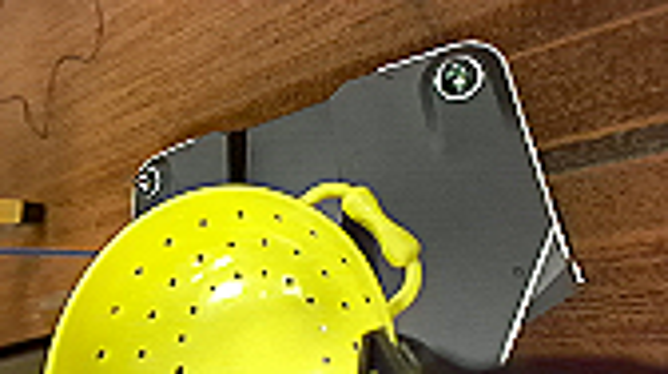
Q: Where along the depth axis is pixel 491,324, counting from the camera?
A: Around 0.363 m.
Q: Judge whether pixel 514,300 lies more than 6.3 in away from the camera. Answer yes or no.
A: yes
